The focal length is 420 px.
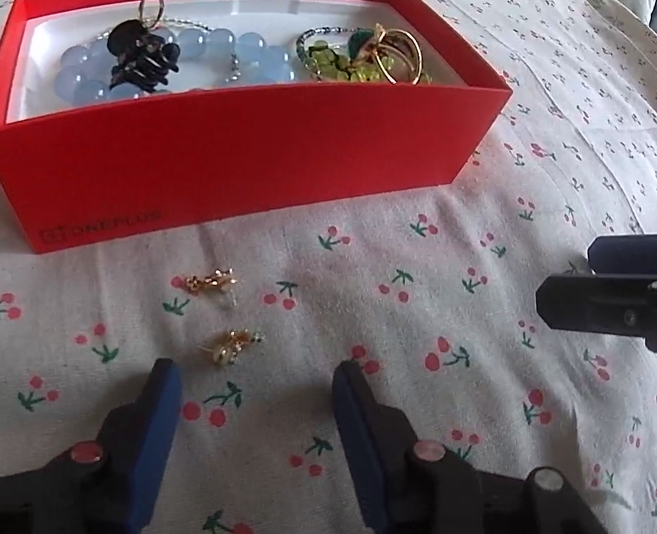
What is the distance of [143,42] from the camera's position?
0.357ft

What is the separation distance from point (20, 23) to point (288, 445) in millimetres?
173

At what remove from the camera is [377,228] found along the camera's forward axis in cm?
16.1

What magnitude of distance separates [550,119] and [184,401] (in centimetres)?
27.7

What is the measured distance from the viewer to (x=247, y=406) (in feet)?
0.373

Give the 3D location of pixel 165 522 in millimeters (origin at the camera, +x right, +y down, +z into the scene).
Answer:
(-39, 67, 89)

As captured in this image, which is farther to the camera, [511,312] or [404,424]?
[511,312]

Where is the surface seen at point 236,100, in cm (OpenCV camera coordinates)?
(-2.3, -4.3, 10.2)

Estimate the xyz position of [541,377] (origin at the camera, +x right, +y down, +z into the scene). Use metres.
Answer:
(0.082, 0.041, 0.142)

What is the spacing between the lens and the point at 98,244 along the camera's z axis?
124mm

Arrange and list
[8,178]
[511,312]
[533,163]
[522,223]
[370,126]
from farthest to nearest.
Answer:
[533,163] > [522,223] > [511,312] > [370,126] > [8,178]

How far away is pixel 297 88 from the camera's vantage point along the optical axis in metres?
0.107

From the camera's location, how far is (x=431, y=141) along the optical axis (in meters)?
0.153

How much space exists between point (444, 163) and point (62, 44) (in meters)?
0.159

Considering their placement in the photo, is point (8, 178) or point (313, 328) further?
point (313, 328)

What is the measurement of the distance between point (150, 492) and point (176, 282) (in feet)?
0.232

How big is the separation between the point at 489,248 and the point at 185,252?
12.2 cm

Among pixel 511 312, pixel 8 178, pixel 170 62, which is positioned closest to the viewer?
pixel 8 178

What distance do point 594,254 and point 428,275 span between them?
9.3cm

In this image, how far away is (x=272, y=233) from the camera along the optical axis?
0.147m

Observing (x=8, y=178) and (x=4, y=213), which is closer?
(x=8, y=178)

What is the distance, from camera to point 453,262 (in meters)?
0.161

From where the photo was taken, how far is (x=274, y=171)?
0.133 metres
